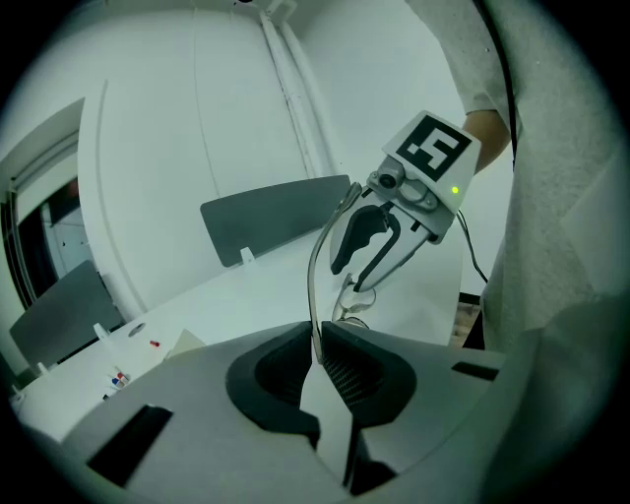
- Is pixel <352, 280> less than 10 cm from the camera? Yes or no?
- no
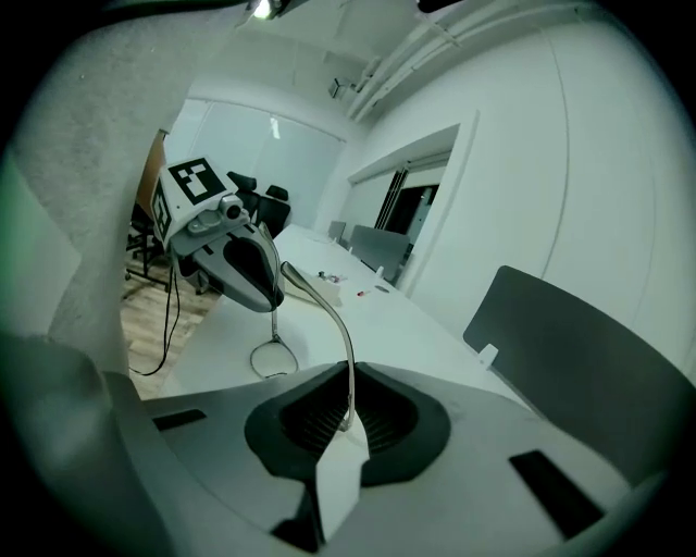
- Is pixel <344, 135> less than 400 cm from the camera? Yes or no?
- yes
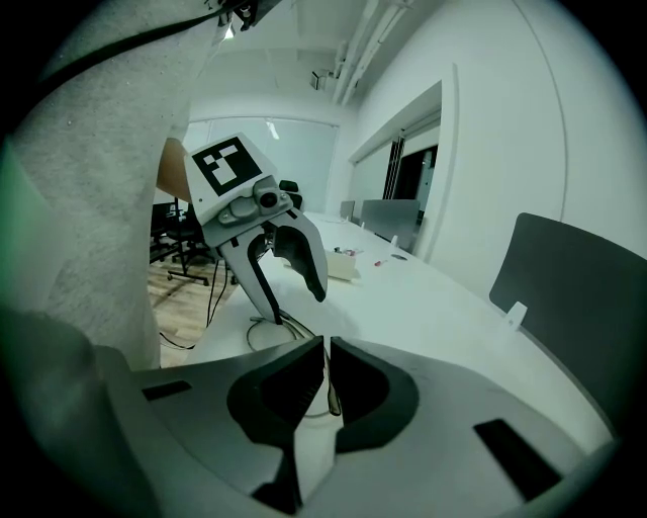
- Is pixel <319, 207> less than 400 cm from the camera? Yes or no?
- yes
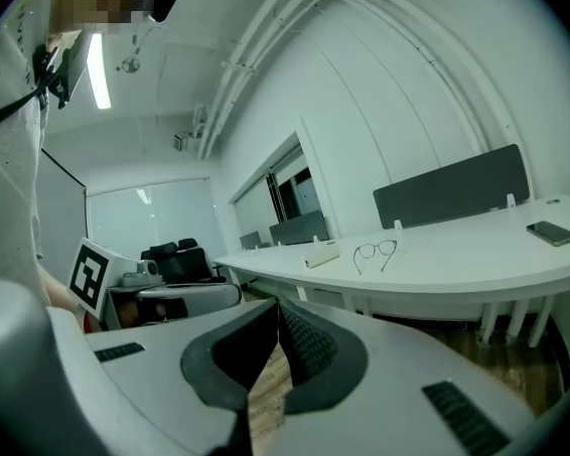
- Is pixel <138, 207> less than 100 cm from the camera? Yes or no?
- no
